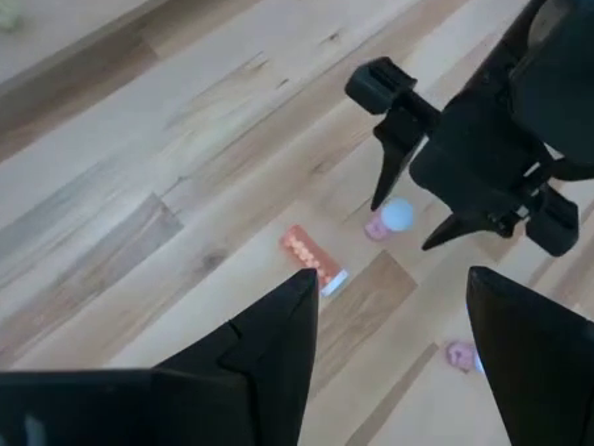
To place the yellow bottle seen at <5, 5> at the white cap seen at <397, 211>, which direction across the image would it travel, left or right?
right

To reach the yellow bottle seen at <5, 5>, which vertical direction in the picture must the white cap seen at <397, 211> travel?
up

